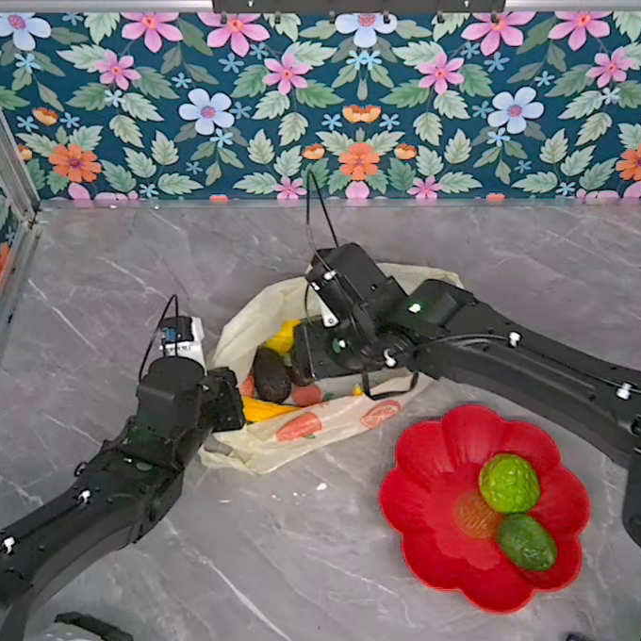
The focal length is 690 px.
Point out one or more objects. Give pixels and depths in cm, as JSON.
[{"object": "black hook rail", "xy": [334, 2], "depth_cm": 93.9}]
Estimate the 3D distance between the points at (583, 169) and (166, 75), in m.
0.732
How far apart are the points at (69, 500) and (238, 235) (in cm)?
67.1
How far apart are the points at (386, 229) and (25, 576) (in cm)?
84.0
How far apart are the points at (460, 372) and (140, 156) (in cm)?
78.1
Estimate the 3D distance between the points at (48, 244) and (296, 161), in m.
0.448
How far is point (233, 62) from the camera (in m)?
1.052
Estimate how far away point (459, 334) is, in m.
0.593
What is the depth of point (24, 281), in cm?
114.8
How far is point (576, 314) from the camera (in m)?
1.089
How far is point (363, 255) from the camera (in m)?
0.677
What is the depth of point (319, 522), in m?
0.883
